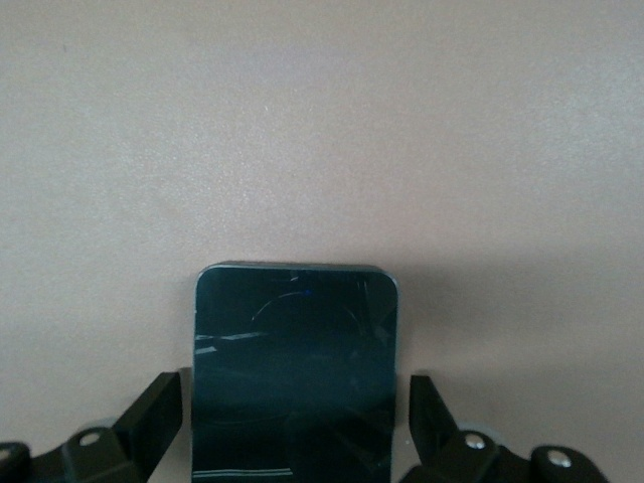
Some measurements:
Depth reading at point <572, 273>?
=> 15.3 cm
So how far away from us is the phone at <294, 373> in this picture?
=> 14.1 cm
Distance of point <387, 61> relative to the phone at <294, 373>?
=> 12.5 cm
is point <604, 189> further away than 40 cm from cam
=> nope
